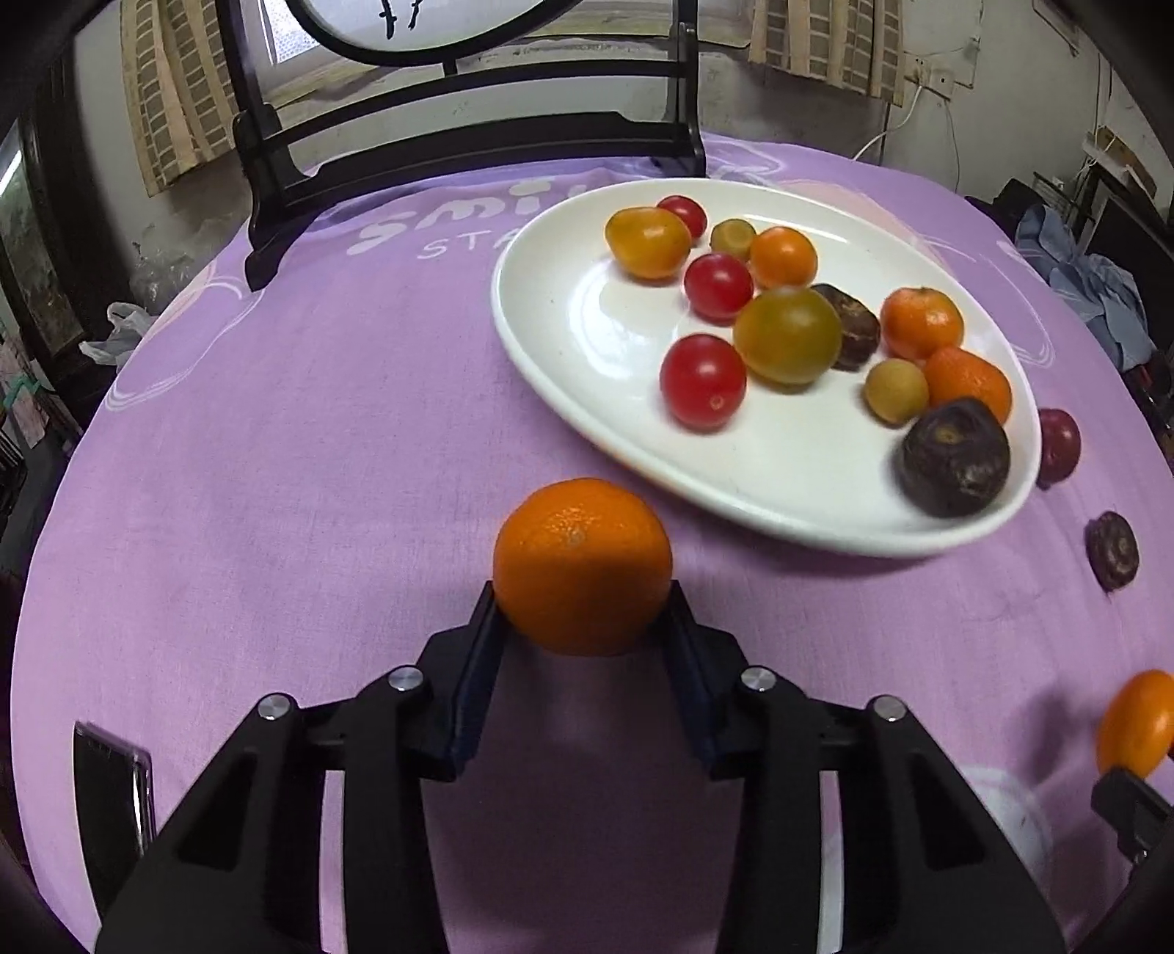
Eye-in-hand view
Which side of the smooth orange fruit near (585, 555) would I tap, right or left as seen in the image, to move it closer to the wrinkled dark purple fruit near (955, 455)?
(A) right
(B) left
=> (B)
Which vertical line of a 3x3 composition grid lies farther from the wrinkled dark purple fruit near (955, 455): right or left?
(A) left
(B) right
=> (A)
